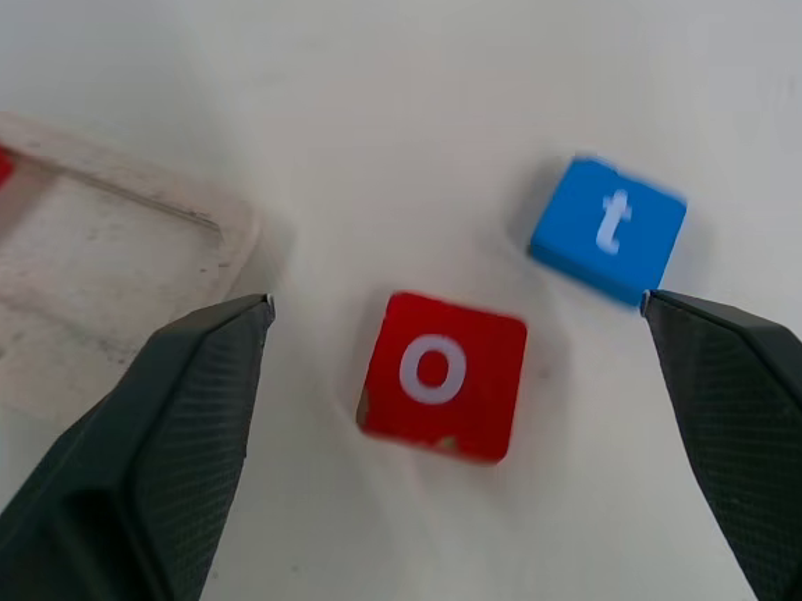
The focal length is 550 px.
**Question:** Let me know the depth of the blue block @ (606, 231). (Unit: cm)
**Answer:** 13.7

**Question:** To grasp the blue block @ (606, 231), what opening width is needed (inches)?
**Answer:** 1.3

